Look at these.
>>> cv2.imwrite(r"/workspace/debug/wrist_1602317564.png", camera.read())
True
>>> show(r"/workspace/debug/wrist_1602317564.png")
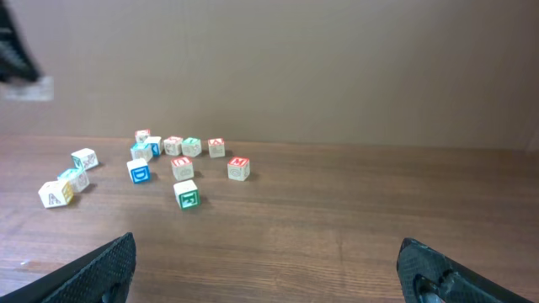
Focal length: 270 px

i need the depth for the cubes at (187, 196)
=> 40.8 centimeters, roughly.
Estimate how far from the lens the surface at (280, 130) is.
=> That's 62.7 centimeters.
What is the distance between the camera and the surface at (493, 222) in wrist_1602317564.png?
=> Roughly 38.5 centimeters from the viewpoint.
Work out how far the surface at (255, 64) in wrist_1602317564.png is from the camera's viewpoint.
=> I'd estimate 56.6 centimeters.
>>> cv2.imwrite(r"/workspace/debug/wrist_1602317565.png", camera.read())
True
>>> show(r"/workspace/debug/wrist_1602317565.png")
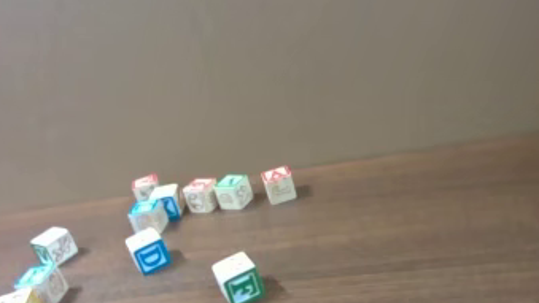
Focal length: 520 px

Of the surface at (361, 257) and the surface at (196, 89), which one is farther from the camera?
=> My answer is the surface at (196, 89).
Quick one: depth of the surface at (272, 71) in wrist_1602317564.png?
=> It's roughly 56.9 centimeters from the lens.
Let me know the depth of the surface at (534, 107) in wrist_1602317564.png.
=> 55.8 centimeters, roughly.
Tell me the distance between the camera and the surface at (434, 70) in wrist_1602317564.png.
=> 54.3 centimeters or so.
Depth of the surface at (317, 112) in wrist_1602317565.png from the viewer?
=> 61.9 centimeters.
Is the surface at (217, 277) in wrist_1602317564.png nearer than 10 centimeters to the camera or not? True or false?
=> false
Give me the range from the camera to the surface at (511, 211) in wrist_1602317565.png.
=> I'd estimate 44.1 centimeters.
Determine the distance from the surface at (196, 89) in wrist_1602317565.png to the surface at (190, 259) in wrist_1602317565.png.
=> I'd say 21.9 centimeters.
